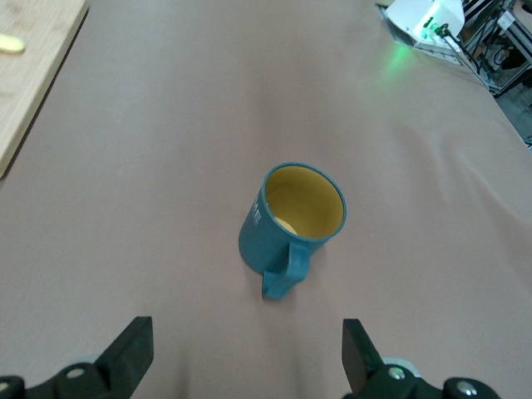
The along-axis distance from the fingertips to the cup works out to 7.1 in.
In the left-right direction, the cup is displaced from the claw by 1.6 in right.
